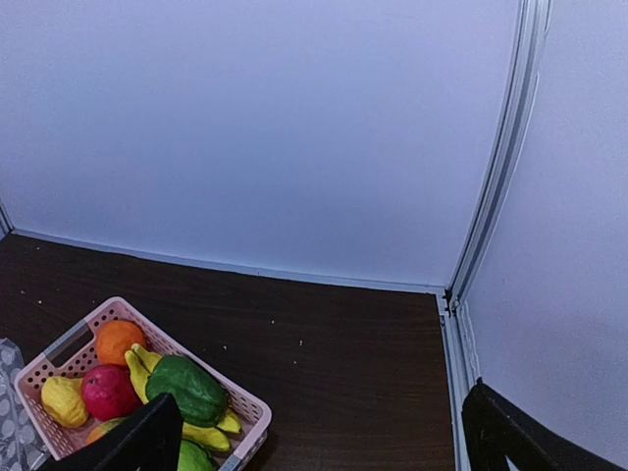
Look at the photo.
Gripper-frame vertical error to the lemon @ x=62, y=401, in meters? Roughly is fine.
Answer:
down: 0.22 m
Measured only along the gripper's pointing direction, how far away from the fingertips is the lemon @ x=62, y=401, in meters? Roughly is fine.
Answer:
0.12 m
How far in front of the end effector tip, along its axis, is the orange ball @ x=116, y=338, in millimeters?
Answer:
224 mm
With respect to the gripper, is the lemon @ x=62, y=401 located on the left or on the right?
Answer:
left
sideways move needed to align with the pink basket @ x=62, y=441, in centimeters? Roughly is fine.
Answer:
left: 30 cm
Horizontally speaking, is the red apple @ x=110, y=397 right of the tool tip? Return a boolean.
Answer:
false
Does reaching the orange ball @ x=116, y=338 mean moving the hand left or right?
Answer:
left
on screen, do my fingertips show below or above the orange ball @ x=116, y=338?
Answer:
below
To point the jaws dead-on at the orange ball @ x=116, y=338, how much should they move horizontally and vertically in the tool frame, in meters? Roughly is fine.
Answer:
left: 0.27 m, then down: 0.19 m
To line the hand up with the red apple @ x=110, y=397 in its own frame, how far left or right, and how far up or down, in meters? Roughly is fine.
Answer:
left: 0.25 m, then down: 0.22 m
